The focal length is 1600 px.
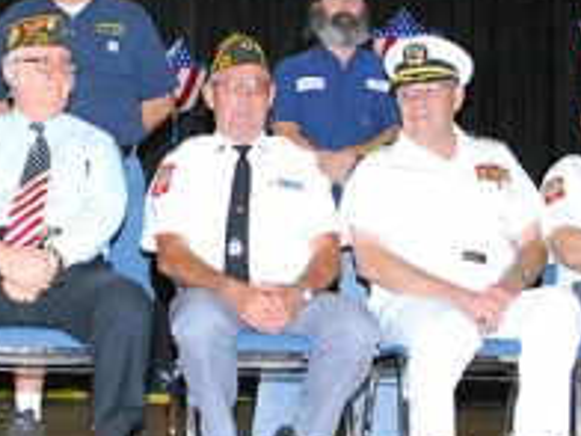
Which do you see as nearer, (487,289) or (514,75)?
(487,289)

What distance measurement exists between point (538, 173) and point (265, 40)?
72.0 inches

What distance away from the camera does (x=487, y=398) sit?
373 inches

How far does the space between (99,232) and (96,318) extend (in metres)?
0.40

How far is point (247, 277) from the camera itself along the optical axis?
4.65 metres

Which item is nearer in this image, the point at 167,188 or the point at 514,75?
the point at 167,188

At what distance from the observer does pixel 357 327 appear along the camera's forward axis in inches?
169

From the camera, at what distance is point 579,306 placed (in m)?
4.46

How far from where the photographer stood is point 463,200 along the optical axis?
15.7 feet

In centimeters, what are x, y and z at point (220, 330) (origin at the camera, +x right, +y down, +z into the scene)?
(-18, 30, 423)

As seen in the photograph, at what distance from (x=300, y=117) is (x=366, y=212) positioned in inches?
35.9

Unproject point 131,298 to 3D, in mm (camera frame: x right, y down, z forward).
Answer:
(-408, 208, 4146)

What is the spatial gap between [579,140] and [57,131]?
18.7 feet

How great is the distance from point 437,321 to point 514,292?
331 mm

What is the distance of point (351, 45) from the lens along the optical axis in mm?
5602

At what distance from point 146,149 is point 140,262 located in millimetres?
3577

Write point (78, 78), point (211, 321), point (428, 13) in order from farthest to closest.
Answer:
point (428, 13)
point (78, 78)
point (211, 321)

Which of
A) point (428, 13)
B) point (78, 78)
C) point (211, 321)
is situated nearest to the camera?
point (211, 321)

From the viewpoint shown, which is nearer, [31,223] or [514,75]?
[31,223]

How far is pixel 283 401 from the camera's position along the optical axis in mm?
4987

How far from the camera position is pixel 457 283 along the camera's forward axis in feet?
15.5

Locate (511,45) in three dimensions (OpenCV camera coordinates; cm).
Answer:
(127, -101, 969)

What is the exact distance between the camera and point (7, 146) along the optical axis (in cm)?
455
